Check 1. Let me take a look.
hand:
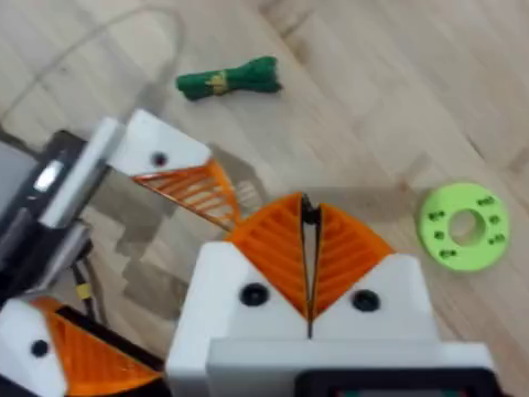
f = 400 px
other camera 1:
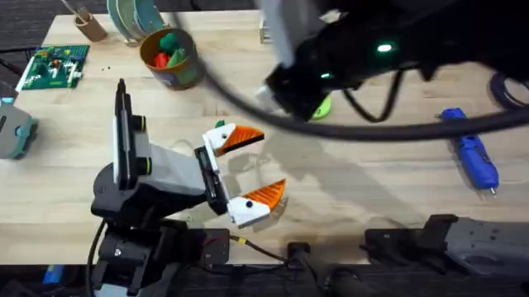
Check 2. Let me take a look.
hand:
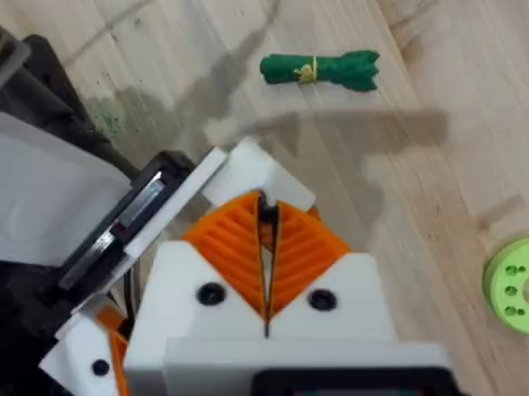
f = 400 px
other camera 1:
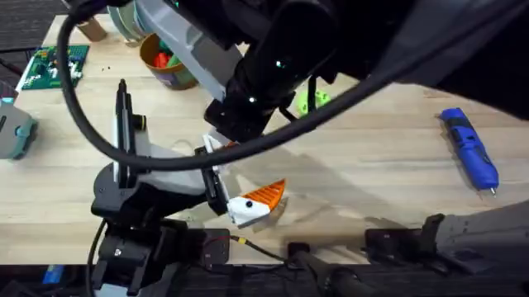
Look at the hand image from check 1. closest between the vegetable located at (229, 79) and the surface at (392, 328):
the surface at (392, 328)
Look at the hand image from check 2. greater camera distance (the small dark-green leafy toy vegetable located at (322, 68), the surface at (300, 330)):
the small dark-green leafy toy vegetable located at (322, 68)
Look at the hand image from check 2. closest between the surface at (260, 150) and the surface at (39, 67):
the surface at (260, 150)
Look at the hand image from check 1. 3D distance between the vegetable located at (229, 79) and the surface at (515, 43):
29.6 centimetres
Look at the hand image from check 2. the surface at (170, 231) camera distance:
40.6 centimetres
